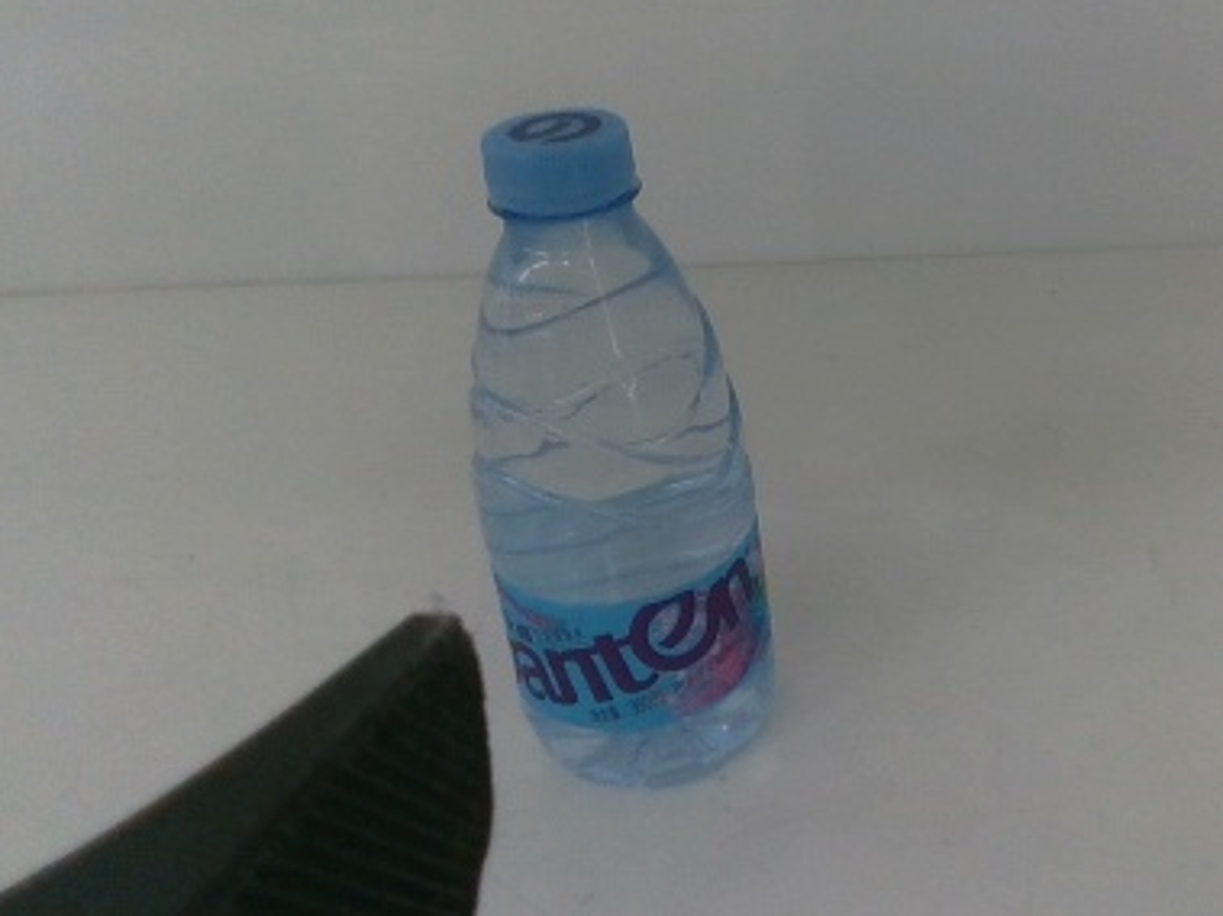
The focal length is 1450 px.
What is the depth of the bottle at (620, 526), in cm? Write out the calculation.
Physical span ~ 16.6 cm
Edge pixels: (556, 111), (660, 783)
Apparent span = sqrt((660 - 556)**2 + (783 - 111)**2) = 680 px
Distance from the camera = focal length * physical span / apparent span = 1450 * 16.6 / 680 = 35.4 cm
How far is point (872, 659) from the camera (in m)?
0.406
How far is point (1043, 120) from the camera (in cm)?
62.0
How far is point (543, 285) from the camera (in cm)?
31.4
